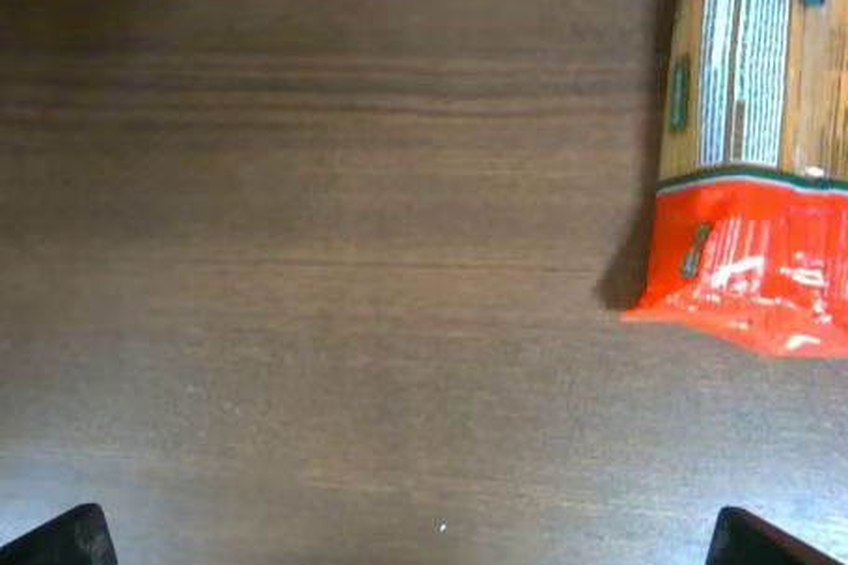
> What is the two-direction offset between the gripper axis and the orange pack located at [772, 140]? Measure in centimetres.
right: 14.0 cm / up: 3.6 cm
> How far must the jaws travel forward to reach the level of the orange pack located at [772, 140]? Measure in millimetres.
172 mm
